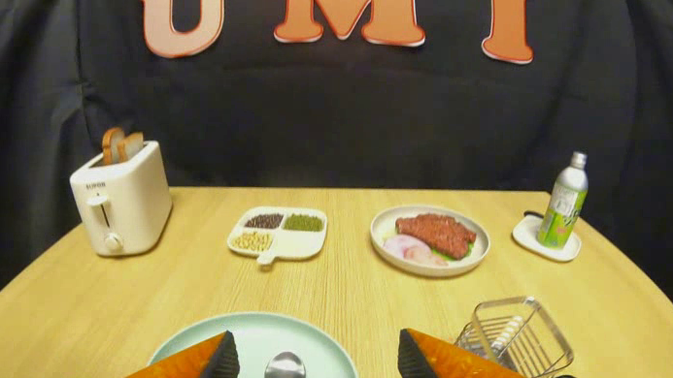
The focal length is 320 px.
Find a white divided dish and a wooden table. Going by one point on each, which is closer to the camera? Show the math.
White divided dish: at (277, 233), depth ≈ 52.7 cm
Wooden table: at (76, 310), depth ≈ 33.4 cm
Comparison: 33.4 < 52.7
Answer: wooden table
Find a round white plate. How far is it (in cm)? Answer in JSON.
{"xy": [430, 239], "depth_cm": 48.1}
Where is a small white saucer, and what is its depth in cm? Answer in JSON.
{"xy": [564, 254], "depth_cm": 42.4}
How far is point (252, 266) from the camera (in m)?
0.464
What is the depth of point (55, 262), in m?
0.437
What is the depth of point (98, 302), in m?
0.358
